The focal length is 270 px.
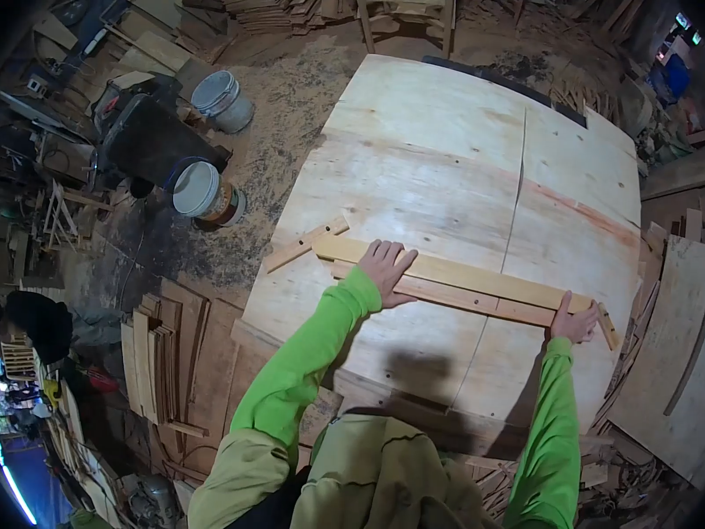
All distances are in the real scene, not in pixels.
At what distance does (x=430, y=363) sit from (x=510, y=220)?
0.361m

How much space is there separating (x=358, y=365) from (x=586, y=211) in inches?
27.48

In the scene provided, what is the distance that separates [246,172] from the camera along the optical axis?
5.023 feet

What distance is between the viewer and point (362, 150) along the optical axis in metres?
0.602

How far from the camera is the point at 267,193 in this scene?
1499mm

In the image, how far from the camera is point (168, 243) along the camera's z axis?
1576 mm

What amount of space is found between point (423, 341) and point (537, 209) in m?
0.412

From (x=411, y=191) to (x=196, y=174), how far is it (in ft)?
3.903

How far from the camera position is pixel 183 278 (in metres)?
1.516

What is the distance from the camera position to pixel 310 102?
5.077 ft

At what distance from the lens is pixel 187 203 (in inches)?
45.76

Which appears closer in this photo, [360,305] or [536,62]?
[360,305]

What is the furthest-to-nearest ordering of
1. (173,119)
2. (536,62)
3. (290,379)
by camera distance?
(536,62)
(173,119)
(290,379)

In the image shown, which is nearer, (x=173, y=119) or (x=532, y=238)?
(x=532, y=238)

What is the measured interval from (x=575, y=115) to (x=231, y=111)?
6.120 ft

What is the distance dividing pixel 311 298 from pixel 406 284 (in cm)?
20.2

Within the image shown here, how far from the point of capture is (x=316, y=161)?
0.613 m

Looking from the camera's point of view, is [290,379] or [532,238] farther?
[532,238]

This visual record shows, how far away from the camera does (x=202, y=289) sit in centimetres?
148.4

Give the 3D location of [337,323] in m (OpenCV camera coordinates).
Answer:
(-0.025, 0.096, 0.431)

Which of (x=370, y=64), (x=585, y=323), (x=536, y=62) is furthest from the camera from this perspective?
(x=536, y=62)

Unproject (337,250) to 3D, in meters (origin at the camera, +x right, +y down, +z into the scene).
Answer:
(-0.031, -0.029, 0.554)

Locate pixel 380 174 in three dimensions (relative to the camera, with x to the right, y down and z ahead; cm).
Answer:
(6.3, -20.2, 58.5)
